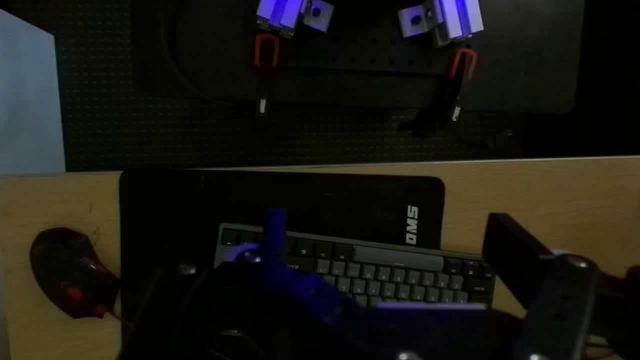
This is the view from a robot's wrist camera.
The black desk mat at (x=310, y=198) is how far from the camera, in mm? 456 millimeters
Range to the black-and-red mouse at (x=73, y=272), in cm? 40.9 centimeters
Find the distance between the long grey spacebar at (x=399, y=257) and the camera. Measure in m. 0.452 meters
